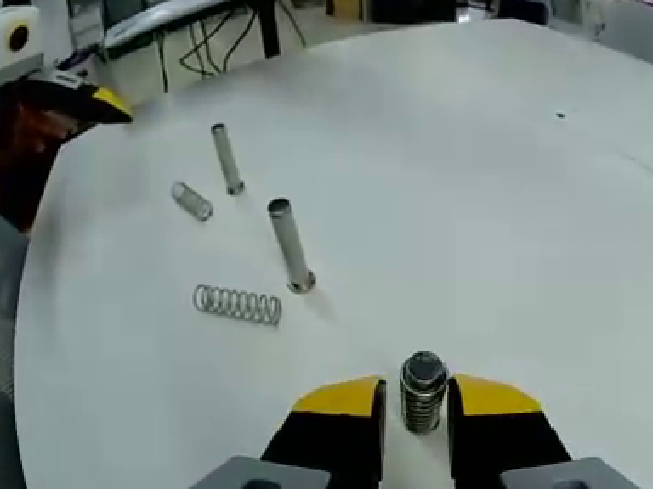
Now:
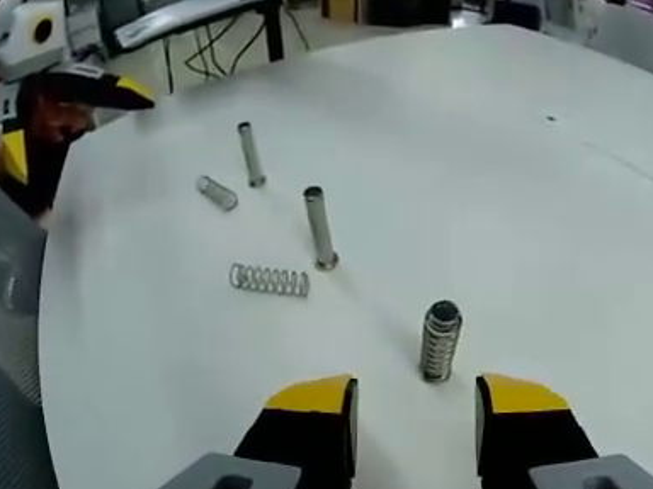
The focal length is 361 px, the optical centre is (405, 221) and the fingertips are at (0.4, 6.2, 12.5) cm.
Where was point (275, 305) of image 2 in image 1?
[243, 331]
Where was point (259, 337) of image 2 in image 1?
[229, 365]
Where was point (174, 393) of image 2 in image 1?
[141, 422]
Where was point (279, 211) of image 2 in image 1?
[256, 221]
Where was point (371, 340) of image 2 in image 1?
[350, 367]
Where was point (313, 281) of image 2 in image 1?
[286, 305]
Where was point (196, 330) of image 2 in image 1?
[162, 356]
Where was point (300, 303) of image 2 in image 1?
[270, 330]
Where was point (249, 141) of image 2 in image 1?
[224, 145]
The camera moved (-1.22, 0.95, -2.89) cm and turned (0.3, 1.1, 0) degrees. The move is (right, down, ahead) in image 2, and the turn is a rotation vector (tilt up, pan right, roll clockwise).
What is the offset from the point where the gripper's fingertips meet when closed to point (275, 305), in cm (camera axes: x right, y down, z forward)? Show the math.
Same point in image 1: (243, 331)
Lens distortion: too large to triangulate
Estimated depth ≈ 20.6 cm
Right of the camera ≈ -7.9 cm
Down from the camera ≈ 5.1 cm
From the fingertips = (right, down, depth) − fingertips = (-7.9, 5.1, 20.6) − (0.4, 6.2, 12.5) = (-8.3, -1.1, 8.1) cm
Between the fingers? no
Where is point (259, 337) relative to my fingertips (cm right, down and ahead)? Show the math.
Same point in image 1: (229, 365)
Lens distortion: too large to triangulate
Estimated depth ≈ 18.8 cm
Right of the camera ≈ -8.4 cm
Down from the camera ≈ 6.6 cm
From the fingertips = (right, down, depth) − fingertips = (-8.4, 6.6, 18.8) − (0.4, 6.2, 12.5) = (-8.8, 0.4, 6.3) cm
Between the fingers? no
